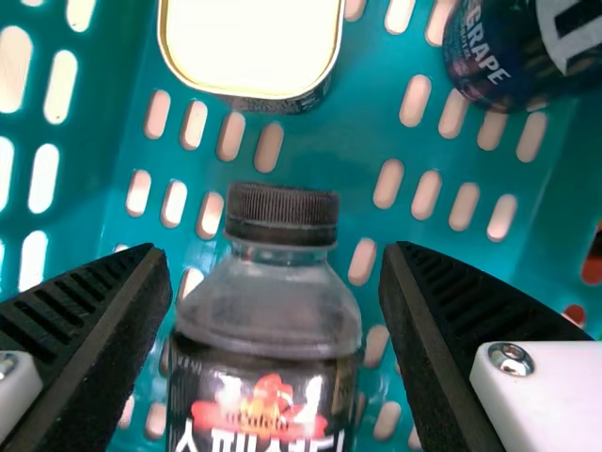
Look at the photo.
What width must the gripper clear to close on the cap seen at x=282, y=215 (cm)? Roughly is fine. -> Around 2 centimeters across.
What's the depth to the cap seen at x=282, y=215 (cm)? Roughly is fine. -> The cap seen at x=282, y=215 sits about 11 centimeters away.
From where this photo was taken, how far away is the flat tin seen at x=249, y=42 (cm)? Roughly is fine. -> About 11 centimeters.
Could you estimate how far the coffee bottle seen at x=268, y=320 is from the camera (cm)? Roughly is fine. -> 11 centimeters from the camera.
